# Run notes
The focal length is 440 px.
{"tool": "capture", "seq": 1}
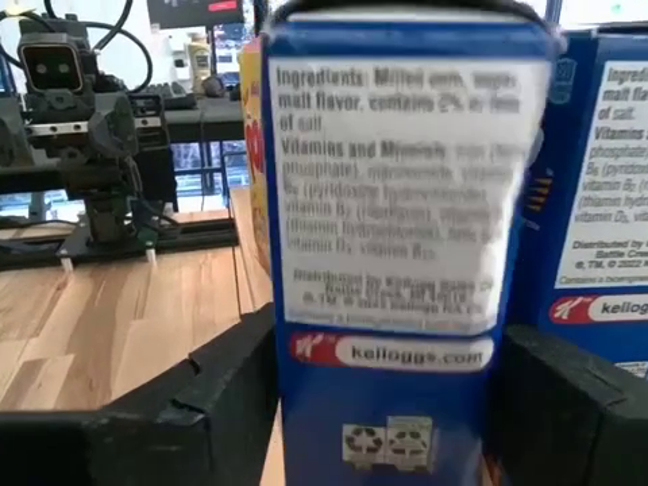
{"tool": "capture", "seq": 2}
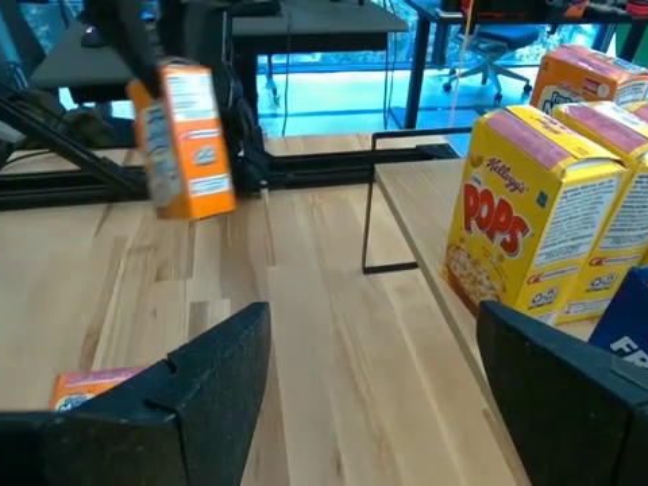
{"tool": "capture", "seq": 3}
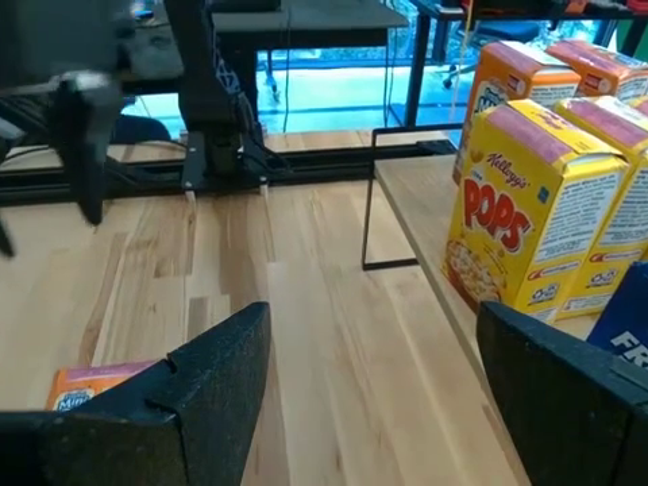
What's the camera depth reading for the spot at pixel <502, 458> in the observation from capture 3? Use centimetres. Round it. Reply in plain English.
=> Roughly 36 centimetres from the viewpoint.
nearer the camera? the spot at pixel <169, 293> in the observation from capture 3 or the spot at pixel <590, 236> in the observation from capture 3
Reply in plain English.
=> The spot at pixel <590, 236> in the observation from capture 3 is closest.
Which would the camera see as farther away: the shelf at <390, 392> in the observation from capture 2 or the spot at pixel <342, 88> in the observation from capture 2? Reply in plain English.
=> The spot at pixel <342, 88> in the observation from capture 2, by depth.
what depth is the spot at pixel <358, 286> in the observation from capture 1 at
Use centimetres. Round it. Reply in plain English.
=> 7 centimetres or so.
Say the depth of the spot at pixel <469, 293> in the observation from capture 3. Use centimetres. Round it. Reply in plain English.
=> Maybe 29 centimetres.
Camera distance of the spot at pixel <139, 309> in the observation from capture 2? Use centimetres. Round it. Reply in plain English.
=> I'd estimate 49 centimetres.
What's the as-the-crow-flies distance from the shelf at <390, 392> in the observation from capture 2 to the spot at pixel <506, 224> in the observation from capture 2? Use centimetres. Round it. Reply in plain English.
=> Around 23 centimetres, point to point.
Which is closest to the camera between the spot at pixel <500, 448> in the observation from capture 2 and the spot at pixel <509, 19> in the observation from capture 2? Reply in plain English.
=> Pretty sure it's the spot at pixel <500, 448> in the observation from capture 2.
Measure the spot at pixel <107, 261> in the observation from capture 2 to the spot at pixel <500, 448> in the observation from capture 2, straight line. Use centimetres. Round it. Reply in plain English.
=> roughly 48 centimetres
